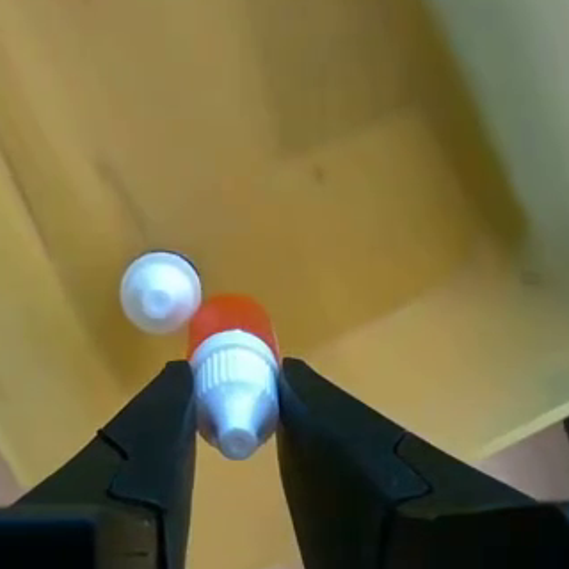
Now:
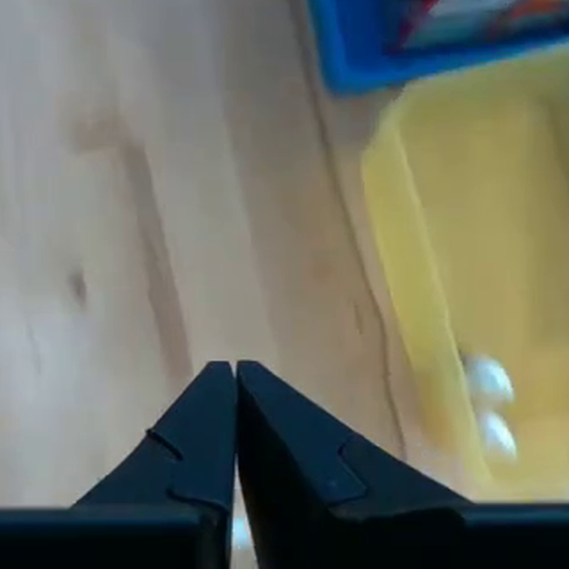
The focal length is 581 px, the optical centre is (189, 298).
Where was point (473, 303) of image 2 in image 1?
[149, 112]
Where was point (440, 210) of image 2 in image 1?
out of view
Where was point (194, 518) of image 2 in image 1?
on the gripper
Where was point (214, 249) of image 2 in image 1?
out of view
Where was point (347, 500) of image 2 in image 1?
on the gripper
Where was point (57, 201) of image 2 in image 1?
out of view
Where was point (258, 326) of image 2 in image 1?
out of view
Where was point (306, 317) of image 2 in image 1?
out of view
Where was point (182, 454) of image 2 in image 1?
on the gripper
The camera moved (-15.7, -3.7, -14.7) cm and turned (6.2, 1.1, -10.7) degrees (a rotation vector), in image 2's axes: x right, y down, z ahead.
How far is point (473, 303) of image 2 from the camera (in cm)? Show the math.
Match in image 1: (149, 112)
Lens distortion: small
Corrected for the turn = (149, 112) rotated by (-6.2, -1.1, 10.7) degrees = (168, 174)
Disparity in x = 168 - 473 = -305 px
Pixels from centre = 168 - 189 = -21 px
Depth = (focal length × move right - pixels from centre × move ahead) / disparity = (581 × (-15.7) - (-21) × (-14.7)) / (-305) = (-9121.7 - 308.7) / (-305) = -9430.4 / (-305) = 30.9 cm
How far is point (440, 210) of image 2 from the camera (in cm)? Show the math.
Match in image 1: out of view, so can't triangulate
Estimated depth ≈ 30.6 cm
